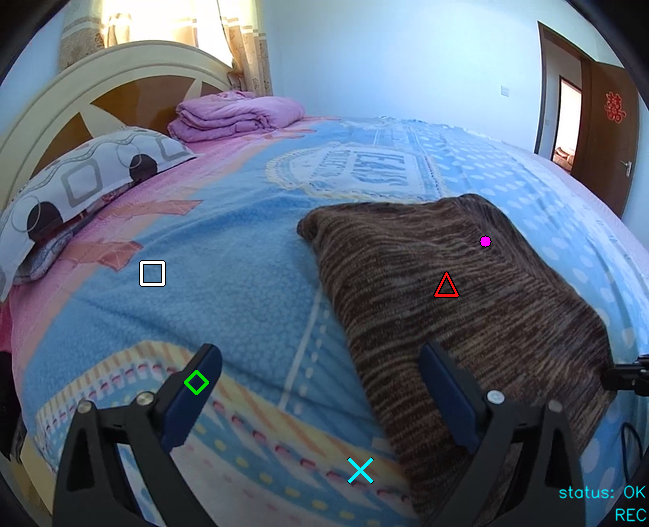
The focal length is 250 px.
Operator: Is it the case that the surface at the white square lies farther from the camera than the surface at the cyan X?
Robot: yes
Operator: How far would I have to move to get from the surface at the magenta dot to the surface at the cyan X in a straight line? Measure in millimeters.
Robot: 184
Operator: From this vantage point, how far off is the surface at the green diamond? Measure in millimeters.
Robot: 81
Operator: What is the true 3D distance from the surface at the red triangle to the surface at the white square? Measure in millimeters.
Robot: 234
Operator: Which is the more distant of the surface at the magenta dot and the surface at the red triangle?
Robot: surface at the magenta dot
